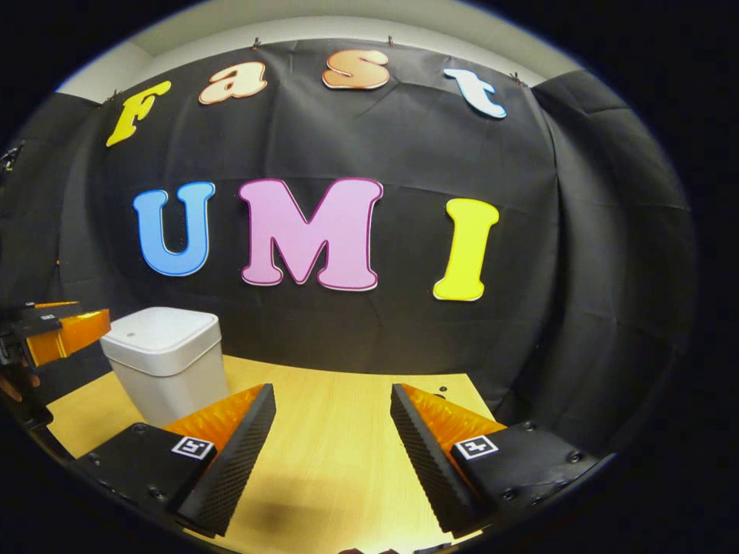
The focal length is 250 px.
> At what distance from the camera does the lid at [163, 331] appear? I need it in inches. Tell me briefly.
About 11.0 inches.
> distance from camera to the surface at [406, 279]? I need it in inches. Answer in a sentence.
Its depth is about 24.4 inches.
> What's the range from the camera to the surface at [297, 420]? I need it in inches. Tell me briefly.
17.8 inches, roughly.
> Is it the surface at [291, 415] or the surface at [335, 297] that's farther from the camera? Tell me briefly.
The surface at [335, 297], by depth.
> Give me the depth of the surface at [376, 212]. I need it in inches. Answer in a sentence.
The surface at [376, 212] sits about 22.3 inches away.
> Let me know the depth of the surface at [152, 148]. I need it in inches. Tell me briefly.
16.9 inches or so.
> In this picture, how far from the camera is the surface at [249, 301]? I need it in inches. Tell me briefly.
About 23.8 inches from the camera.
> What's the spatial distance between the surface at [376, 212] and the lid at [163, 331]? I need it in inches. Tell me briefly.
Estimated: 20.7 inches.
